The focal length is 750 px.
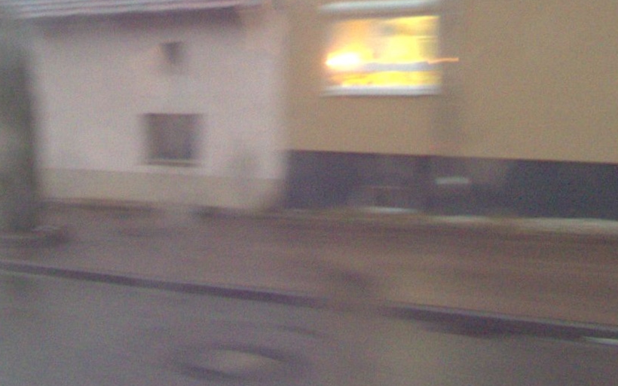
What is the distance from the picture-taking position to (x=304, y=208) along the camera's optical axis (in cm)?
1149

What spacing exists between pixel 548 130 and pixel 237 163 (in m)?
4.57

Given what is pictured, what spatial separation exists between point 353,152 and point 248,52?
2.24m

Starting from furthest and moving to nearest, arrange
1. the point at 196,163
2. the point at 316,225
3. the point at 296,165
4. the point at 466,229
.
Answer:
1. the point at 196,163
2. the point at 296,165
3. the point at 316,225
4. the point at 466,229

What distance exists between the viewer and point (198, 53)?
11.9 meters

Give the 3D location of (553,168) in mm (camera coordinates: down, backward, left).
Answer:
(-329, -10200, -3136)

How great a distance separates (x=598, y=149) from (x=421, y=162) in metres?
2.25

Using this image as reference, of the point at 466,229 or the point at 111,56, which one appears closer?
the point at 466,229

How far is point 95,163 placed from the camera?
1291 centimetres

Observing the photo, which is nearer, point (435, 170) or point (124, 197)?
point (435, 170)

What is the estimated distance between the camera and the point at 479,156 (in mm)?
10512

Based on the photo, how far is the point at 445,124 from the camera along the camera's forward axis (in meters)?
10.7

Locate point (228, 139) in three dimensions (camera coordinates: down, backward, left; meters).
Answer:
(-0.83, -11.87, 1.29)

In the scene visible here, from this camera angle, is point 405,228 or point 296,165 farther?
point 296,165

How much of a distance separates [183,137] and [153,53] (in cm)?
146

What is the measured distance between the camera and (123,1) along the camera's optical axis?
12297mm

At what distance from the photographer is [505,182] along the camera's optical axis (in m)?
10.5

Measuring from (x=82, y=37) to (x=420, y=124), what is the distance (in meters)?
6.18

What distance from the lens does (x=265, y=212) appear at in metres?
11.7

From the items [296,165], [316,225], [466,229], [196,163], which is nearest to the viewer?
[466,229]

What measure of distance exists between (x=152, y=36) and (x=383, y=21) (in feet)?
12.9

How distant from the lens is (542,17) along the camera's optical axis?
10.1 metres

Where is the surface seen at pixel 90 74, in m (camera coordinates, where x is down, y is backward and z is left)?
(-2.01, -12.77, 3.83)
